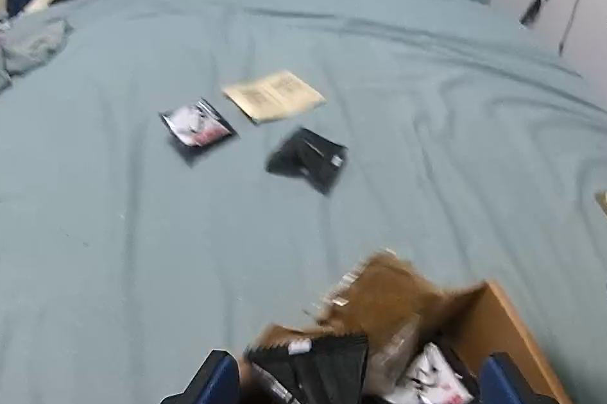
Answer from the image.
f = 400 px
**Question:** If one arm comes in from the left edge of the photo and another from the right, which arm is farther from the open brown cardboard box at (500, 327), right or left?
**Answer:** Left.

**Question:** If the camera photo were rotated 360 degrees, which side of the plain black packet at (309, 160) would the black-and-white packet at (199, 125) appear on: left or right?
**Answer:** Left.

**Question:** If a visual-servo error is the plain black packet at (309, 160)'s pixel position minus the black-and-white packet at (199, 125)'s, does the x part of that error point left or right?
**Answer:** Right.

